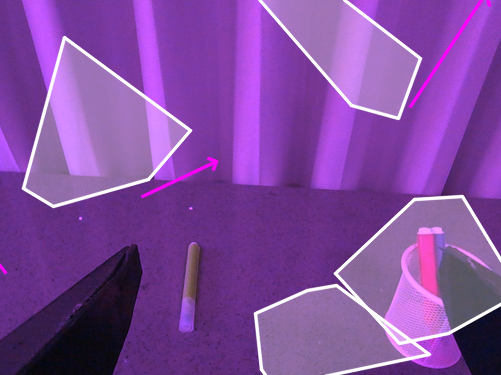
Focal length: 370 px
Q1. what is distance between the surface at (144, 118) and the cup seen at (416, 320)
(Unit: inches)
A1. 20.1 in

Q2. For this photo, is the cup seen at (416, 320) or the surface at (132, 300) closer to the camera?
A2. the surface at (132, 300)

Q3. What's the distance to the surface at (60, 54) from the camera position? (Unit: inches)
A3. 21.5 in

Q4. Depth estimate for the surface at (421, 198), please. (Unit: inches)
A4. 25.9 in

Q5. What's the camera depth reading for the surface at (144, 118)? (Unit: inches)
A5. 25.1 in

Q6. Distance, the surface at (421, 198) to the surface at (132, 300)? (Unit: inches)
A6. 25.8 in

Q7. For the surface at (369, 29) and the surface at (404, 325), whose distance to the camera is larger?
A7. the surface at (369, 29)

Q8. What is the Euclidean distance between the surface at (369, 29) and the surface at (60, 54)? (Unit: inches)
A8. 17.7 in

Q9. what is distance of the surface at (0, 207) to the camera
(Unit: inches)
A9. 23.0 in

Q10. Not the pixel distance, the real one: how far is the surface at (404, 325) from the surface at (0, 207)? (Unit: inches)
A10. 23.8 in

